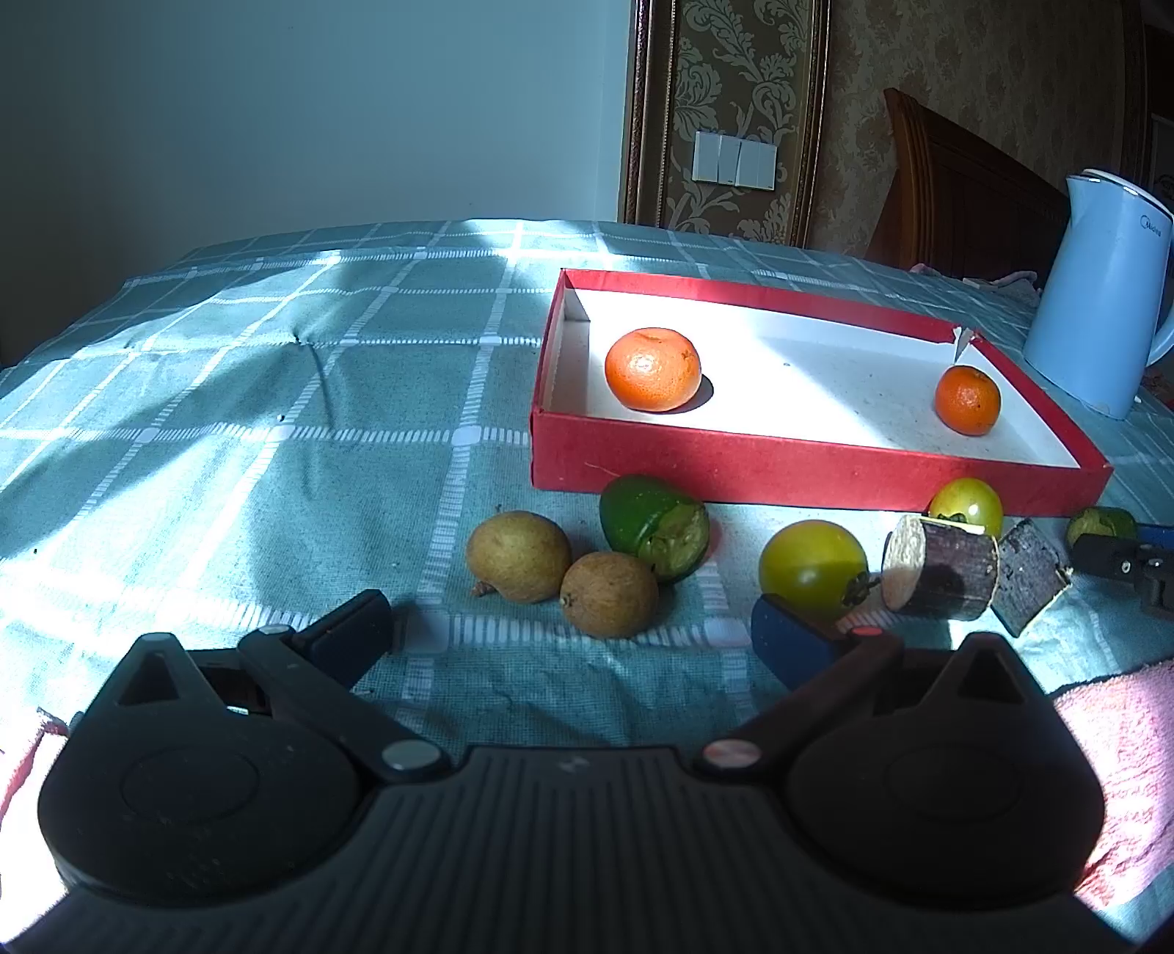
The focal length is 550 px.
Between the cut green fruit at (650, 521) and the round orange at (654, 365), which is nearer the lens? The cut green fruit
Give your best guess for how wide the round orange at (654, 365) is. About 0.044 m
